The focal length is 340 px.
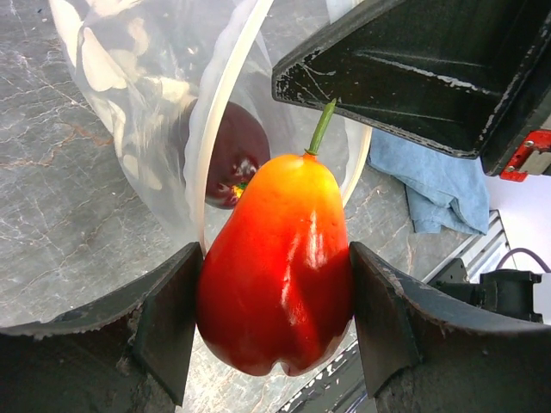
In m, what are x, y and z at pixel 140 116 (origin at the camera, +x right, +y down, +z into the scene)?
(-0.113, -0.072, 0.270)

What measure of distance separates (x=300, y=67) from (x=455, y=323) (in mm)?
97

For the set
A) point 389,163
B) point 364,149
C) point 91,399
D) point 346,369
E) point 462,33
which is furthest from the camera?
point 389,163

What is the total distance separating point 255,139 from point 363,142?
109 mm

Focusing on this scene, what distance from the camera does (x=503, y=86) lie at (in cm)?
9.9

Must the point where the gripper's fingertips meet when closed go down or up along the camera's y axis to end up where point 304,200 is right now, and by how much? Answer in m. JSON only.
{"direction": "up", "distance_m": 0.021}

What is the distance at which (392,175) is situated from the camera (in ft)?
1.550

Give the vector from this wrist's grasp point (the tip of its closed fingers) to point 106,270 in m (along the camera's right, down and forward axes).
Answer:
(-0.136, 0.032, 0.115)

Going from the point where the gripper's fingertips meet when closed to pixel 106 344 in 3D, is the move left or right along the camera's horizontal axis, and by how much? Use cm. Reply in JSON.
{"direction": "left", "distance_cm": 3.1}

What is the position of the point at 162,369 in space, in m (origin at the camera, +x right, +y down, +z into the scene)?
(-0.033, 0.046, 0.094)

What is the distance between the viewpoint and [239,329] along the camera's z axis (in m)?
0.108

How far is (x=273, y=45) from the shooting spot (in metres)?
0.406

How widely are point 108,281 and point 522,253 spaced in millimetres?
770

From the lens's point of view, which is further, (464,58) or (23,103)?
(23,103)

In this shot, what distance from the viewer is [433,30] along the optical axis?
10.2 cm

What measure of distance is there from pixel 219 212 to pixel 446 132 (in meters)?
0.243

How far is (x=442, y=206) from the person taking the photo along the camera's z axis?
1.676 ft

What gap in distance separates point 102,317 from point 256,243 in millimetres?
50

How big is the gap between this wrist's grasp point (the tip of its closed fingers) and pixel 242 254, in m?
0.040

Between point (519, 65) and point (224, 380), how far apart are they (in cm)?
31.5

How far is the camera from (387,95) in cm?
12.1

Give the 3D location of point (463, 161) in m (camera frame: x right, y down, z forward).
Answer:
(0.339, -0.083, 0.618)

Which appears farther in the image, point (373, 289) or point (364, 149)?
point (364, 149)

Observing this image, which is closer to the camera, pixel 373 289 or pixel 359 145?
pixel 373 289

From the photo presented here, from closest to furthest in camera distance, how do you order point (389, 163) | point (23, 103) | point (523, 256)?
point (23, 103), point (389, 163), point (523, 256)

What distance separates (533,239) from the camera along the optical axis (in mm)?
668

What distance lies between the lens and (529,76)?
3.63 inches
